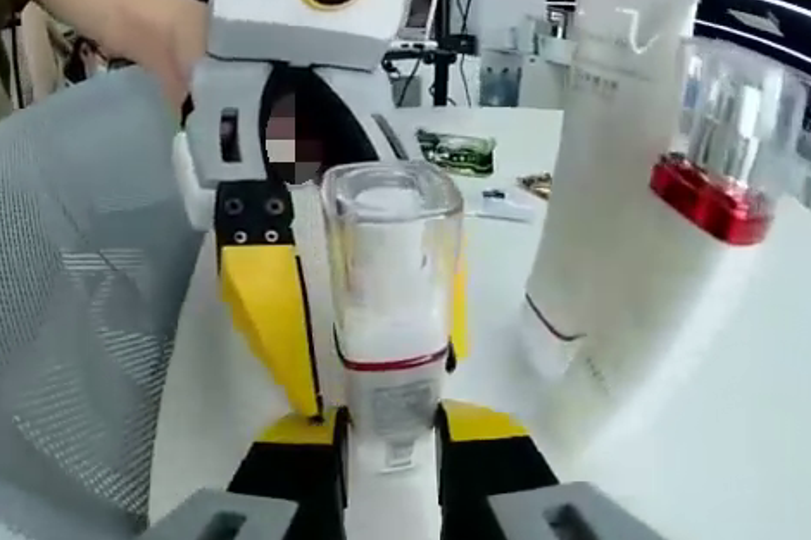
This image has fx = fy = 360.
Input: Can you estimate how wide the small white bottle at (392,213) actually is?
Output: 26 mm.
